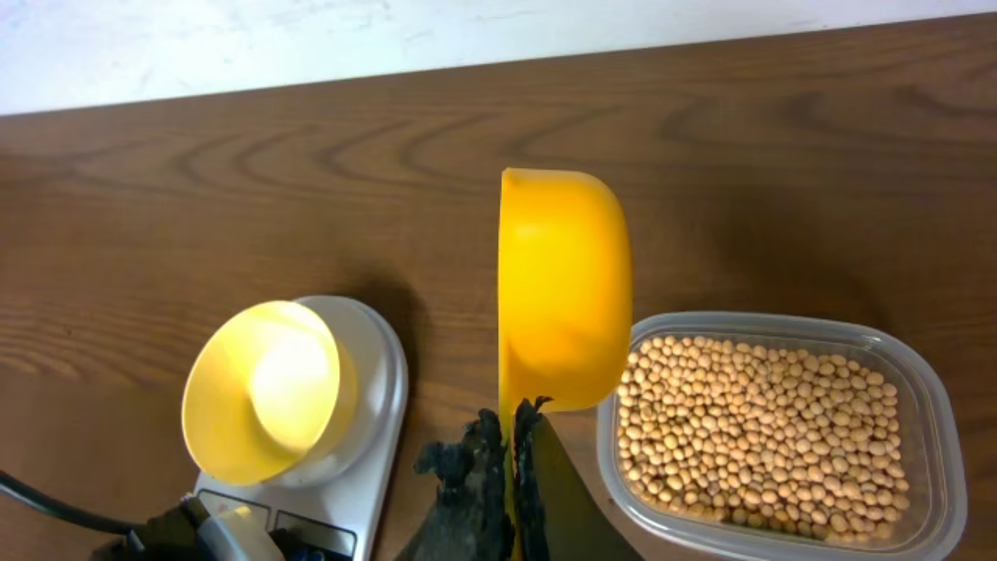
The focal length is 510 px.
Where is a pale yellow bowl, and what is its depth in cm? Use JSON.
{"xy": [271, 382], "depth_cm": 37.1}
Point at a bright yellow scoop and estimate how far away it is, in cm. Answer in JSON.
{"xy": [566, 275], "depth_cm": 9.7}
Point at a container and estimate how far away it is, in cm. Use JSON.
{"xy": [929, 527], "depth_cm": 22.1}
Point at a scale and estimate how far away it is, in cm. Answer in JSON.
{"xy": [320, 501], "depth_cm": 34.8}
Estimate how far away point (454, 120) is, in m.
0.48
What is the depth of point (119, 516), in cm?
41.4
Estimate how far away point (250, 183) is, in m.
0.53
